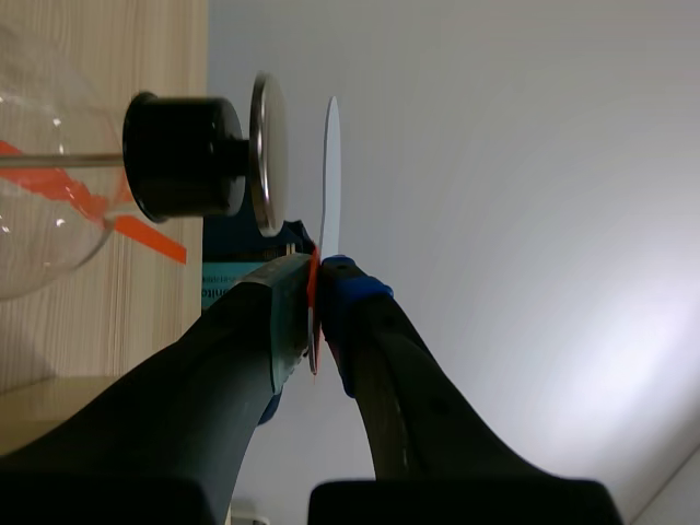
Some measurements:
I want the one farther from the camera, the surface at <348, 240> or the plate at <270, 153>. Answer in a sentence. Out of the surface at <348, 240> and the plate at <270, 153>, the one further from the camera is the surface at <348, 240>.
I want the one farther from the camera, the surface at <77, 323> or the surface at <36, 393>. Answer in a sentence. Out of the surface at <77, 323> and the surface at <36, 393>, the one further from the camera is the surface at <77, 323>.
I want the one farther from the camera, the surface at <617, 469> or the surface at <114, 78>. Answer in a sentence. Out of the surface at <617, 469> and the surface at <114, 78>, the one further from the camera is the surface at <617, 469>.
